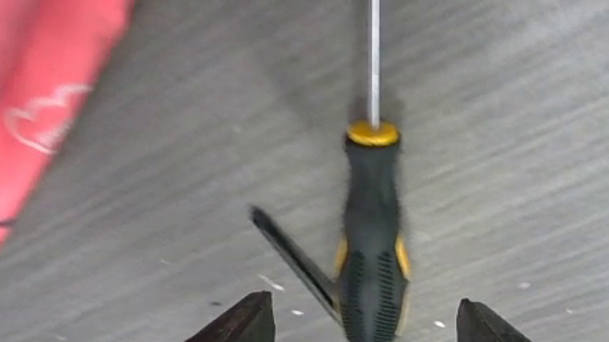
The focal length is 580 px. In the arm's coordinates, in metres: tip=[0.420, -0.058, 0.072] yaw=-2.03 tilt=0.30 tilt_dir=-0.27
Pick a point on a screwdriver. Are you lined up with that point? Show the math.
Screwdriver: at (374, 273)
Where the gripper would land: (372, 227)
Gap right in the picture: about 0.001 m
Gap up in the picture: about -0.015 m
Picture right, in the arm's axes = (cos(yaw), sin(yaw)) = (cos(-2.03), sin(-2.03)) = (-0.443, -0.896)
Picture up, in the arm's axes = (-sin(yaw), cos(yaw)) = (0.896, -0.443)
Move = gap right * picture right + gap up * picture up = 0.001 * (-0.443, -0.896) + (-0.015) * (0.896, -0.443) = (-0.014, 0.006) m
Target = tip + move = (0.420, -0.058) + (-0.014, 0.006) = (0.406, -0.052) m
Length of the move = sqrt((-0.014)^2 + 0.006^2) = 0.015 m
Lined up (within 0.02 m)? 0.015 < 0.02, so yes
